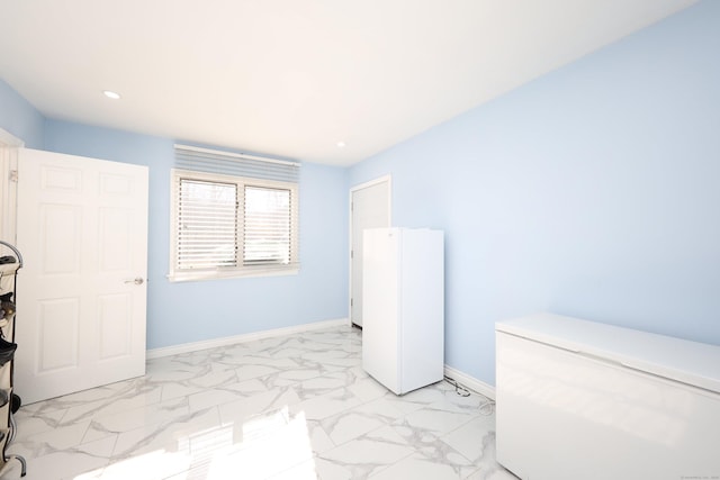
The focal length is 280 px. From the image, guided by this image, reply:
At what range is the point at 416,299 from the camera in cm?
247

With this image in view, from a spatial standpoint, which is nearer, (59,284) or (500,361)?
(500,361)

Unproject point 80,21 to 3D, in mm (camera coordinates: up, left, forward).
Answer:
(1219, 1562, 1543)

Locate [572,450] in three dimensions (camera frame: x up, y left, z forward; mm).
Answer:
(-1005, -1013, 1319)

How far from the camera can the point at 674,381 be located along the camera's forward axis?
1.06 metres

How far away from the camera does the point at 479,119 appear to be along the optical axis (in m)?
2.45

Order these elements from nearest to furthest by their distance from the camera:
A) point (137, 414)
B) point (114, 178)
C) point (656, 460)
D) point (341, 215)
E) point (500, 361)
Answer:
point (656, 460) → point (500, 361) → point (137, 414) → point (114, 178) → point (341, 215)

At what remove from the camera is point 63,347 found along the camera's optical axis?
7.79 feet

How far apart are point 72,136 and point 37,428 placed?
8.62 ft

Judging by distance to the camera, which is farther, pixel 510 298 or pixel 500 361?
pixel 510 298

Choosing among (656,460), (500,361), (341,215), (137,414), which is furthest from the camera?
(341,215)

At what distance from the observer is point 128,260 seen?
267 cm

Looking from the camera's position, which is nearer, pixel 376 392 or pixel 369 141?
pixel 376 392

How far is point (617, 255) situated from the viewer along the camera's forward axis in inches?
64.5

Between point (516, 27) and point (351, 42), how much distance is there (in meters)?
0.94

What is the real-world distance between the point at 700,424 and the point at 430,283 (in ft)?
5.50

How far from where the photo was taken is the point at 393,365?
2402 mm

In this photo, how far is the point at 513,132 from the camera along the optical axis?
220cm

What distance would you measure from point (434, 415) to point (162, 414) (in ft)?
6.79

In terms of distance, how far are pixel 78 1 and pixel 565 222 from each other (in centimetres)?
308

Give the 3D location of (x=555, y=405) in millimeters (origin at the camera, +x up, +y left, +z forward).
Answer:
(-829, -978, 1384)

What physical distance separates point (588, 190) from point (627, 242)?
376 millimetres

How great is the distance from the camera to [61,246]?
2.38 meters
